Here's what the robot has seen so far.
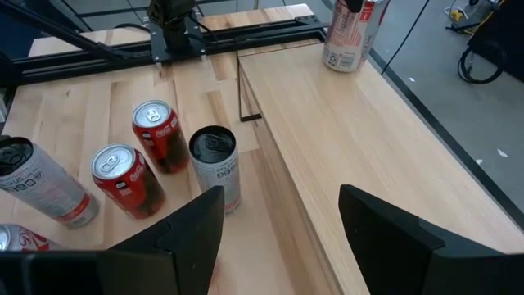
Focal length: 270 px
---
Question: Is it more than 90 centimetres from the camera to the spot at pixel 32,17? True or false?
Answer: False

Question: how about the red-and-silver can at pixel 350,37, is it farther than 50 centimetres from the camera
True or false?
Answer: False

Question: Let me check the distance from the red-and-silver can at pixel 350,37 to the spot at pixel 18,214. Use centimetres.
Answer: Around 56.5 centimetres, point to point.

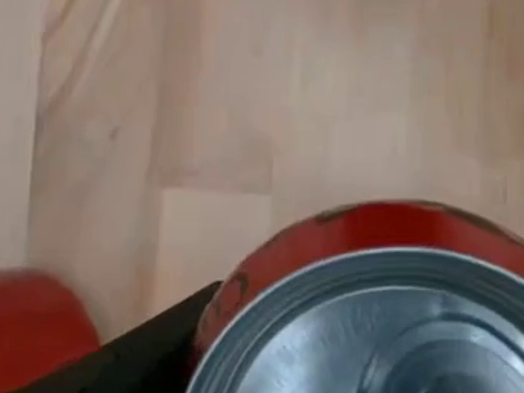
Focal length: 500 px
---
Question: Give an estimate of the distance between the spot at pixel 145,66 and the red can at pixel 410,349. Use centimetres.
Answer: approx 16.0 centimetres

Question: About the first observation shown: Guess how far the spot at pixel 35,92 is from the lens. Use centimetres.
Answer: Close to 57.8 centimetres.

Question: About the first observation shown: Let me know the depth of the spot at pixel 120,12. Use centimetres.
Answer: Estimated at 235.6 centimetres.

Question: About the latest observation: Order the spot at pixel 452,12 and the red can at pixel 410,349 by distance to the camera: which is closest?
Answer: The red can at pixel 410,349, by the look of it.

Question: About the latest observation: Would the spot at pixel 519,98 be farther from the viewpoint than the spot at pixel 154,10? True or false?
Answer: False

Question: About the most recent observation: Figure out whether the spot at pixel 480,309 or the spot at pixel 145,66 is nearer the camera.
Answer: the spot at pixel 480,309

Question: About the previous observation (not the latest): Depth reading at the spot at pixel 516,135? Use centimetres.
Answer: 161.1 centimetres from the camera.

